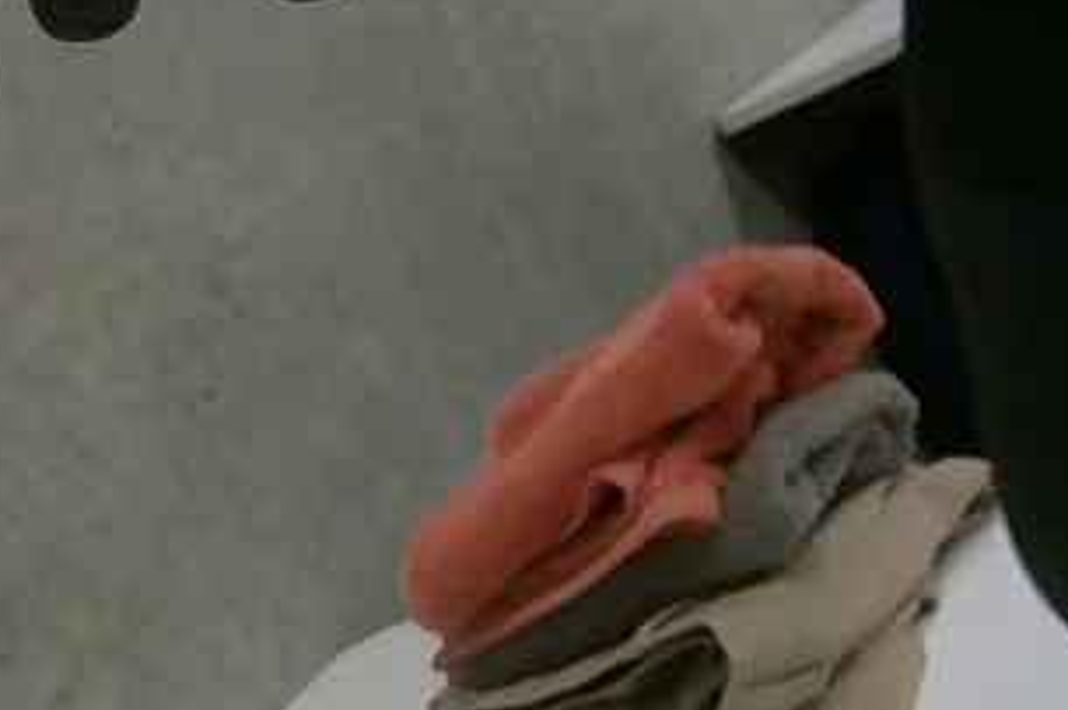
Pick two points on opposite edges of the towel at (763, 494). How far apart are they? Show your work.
Physical size: about 22.9 cm
Endpoints: (507, 681), (906, 391)
Apparent size = sqrt((906 - 507)^2 + (681 - 391)^2) = 493 px
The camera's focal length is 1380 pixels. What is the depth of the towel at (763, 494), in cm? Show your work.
Depth = focal length * physical size / apparent size = 1380 * 22.9 / 493 = 64.1 cm
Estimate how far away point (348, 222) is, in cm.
113.2
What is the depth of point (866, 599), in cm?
56.4
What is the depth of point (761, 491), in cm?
53.5
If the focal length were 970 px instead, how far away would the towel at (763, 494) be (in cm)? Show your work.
Depth = focal length * physical size / apparent size = 970 * 22.9 / 493 = 45.1 cm
